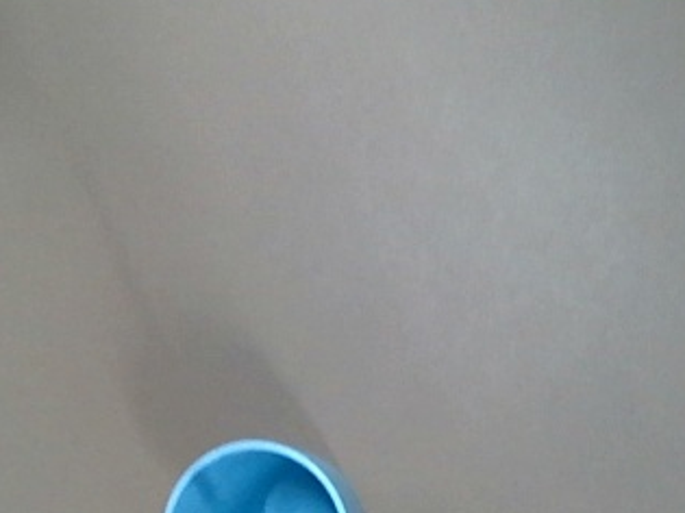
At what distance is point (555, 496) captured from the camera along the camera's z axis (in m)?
0.401

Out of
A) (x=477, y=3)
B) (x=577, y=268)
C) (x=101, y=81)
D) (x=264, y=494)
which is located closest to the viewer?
(x=264, y=494)

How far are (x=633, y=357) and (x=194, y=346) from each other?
22.0cm

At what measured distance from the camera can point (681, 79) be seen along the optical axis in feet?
1.404

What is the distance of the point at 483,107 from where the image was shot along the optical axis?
0.443 meters

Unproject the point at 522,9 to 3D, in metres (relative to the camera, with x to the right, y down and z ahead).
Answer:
(0.093, -0.128, 0.450)

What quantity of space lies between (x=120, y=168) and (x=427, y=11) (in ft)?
0.623

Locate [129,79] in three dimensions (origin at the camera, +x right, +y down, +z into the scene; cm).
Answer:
(-12.4, -10.3, 48.4)

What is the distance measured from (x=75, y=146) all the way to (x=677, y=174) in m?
0.324

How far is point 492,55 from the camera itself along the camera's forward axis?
448 mm

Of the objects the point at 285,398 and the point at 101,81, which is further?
the point at 101,81

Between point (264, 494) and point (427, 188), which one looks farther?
point (427, 188)

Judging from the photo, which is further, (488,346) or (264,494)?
(488,346)

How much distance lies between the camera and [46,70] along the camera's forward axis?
0.496 meters

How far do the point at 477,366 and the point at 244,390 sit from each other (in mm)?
120

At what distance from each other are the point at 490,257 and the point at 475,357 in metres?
0.051

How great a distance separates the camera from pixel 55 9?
503mm

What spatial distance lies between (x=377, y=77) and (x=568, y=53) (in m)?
0.098

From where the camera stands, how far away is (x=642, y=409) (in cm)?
40.2

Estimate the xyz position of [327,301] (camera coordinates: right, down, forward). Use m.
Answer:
(-0.008, 0.023, 0.438)

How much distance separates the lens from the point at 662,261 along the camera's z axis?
1.356 ft

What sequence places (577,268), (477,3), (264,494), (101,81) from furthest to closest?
1. (101,81)
2. (477,3)
3. (577,268)
4. (264,494)

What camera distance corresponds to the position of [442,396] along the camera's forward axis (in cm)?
41.9
